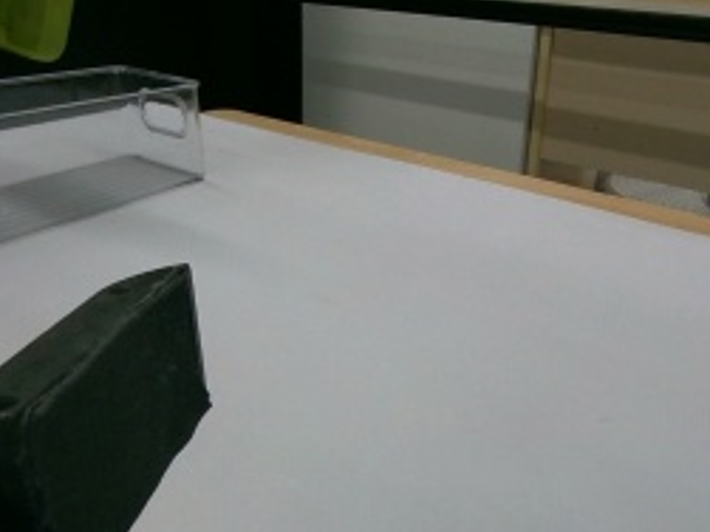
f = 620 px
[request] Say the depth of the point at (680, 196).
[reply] It's roughly 1.756 meters from the lens.
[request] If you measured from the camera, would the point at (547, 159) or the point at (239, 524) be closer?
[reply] The point at (239, 524), it seems.
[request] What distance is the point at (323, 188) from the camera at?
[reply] 0.470 meters, roughly.
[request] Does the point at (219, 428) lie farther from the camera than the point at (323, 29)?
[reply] No.
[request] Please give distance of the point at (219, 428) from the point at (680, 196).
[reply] Looks like 1.858 meters.
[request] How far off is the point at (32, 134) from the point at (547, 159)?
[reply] The distance is about 1.378 meters.
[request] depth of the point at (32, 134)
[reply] 0.382 meters, roughly.
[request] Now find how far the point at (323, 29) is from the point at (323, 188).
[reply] I get 1.466 meters.
